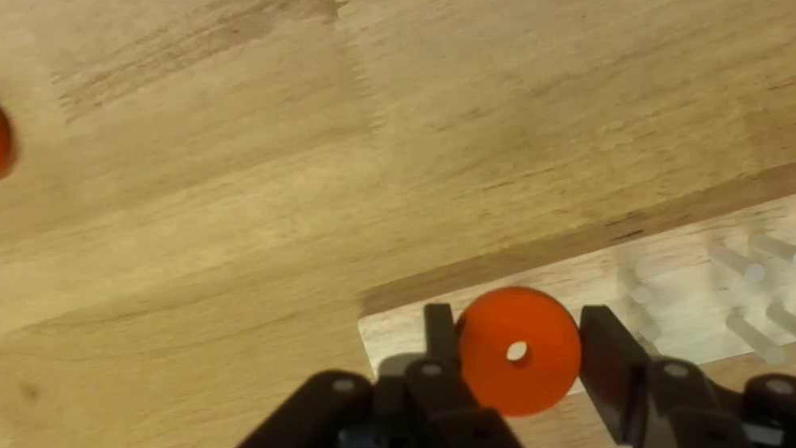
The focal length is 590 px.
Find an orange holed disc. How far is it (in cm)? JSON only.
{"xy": [548, 347], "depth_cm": 16.6}
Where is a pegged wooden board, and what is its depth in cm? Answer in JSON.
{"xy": [399, 330], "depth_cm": 24.3}
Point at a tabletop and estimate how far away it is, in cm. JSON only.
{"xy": [157, 306], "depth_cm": 27.1}
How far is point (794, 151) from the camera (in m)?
0.218
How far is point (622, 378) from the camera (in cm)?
13.5
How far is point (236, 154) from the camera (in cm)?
25.0
